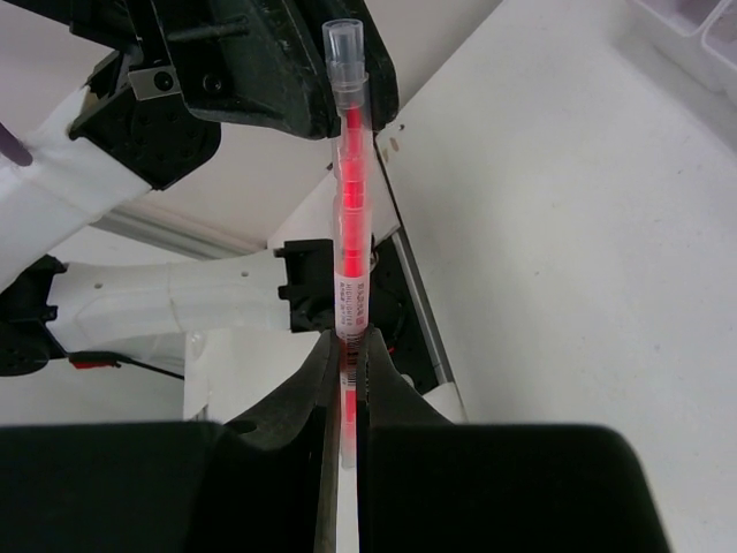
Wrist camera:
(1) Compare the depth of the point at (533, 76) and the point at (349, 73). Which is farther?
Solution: point at (533, 76)
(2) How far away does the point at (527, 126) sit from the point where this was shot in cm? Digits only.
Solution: 44.8
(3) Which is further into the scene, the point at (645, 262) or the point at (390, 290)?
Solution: point at (390, 290)
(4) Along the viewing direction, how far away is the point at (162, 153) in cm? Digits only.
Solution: 25.8
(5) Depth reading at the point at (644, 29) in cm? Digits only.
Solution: 38.0
